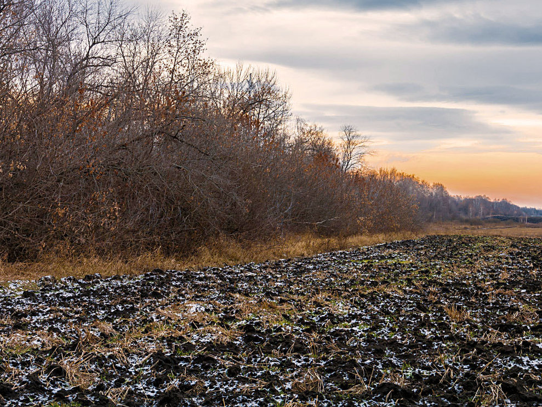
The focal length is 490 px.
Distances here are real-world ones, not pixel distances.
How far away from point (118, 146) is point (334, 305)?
286 inches

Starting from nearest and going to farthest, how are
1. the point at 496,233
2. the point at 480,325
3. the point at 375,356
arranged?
the point at 375,356
the point at 480,325
the point at 496,233

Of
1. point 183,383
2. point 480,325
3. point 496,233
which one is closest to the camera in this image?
point 183,383

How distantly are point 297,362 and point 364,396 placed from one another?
1.02 meters

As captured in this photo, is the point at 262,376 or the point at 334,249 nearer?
the point at 262,376

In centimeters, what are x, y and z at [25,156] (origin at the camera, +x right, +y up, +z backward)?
(-507, 98, -1009)

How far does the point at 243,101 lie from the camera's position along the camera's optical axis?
73.6 ft

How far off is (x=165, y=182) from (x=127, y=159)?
1120 mm

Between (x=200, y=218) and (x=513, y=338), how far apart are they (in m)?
9.50

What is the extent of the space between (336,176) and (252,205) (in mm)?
11201

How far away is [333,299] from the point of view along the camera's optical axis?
28.8 feet

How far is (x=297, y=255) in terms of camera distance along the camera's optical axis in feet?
55.7

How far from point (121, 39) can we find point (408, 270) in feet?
36.5

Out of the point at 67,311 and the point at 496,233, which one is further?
the point at 496,233

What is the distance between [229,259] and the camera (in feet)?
47.8

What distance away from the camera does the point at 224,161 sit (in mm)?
14823

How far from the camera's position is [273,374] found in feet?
15.8

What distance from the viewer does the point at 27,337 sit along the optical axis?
569 centimetres

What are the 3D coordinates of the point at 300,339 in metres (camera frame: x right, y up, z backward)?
(0.36, -1.65, -5.99)

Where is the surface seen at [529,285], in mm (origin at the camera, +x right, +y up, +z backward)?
(5392, -1712, -10386)

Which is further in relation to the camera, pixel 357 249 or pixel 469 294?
pixel 357 249

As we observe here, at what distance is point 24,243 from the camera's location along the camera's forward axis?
1033 cm

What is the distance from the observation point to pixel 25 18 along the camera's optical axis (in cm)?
1086
